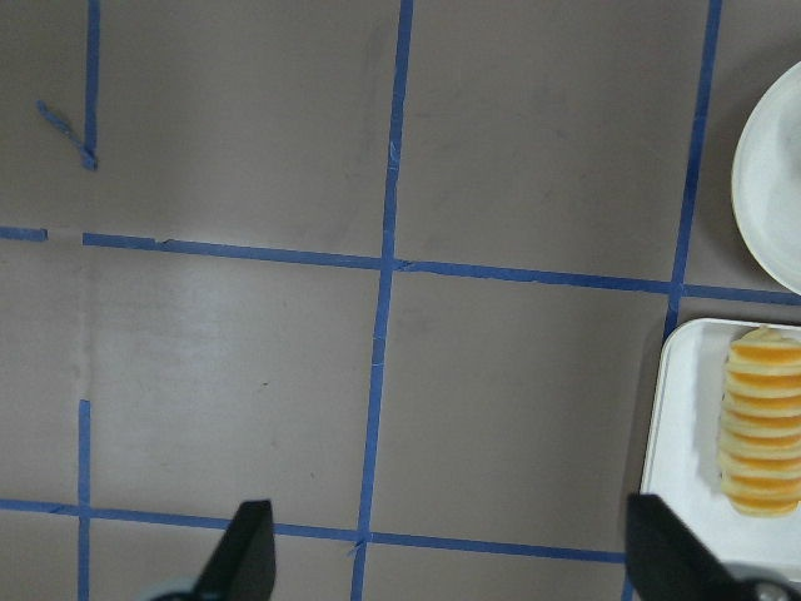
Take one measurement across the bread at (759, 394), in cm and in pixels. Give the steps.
Actual size ≈ 15.3 cm
Edge pixels: (759, 328), (759, 516)
Size in pixels = 516 − 328 = 188 px
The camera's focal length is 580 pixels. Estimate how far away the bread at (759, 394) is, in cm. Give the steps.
Depth = focal length × actual size ÷ size in pixels = 580 × 15.3 ÷ 188 = 47.2 cm
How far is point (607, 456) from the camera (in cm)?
49.6
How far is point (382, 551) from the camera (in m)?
0.51
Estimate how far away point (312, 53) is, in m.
0.45
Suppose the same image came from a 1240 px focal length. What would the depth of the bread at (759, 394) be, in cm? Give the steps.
Depth = focal length × actual size ÷ size in pixels = 1240 × 15.3 ÷ 188 = 100.9 cm
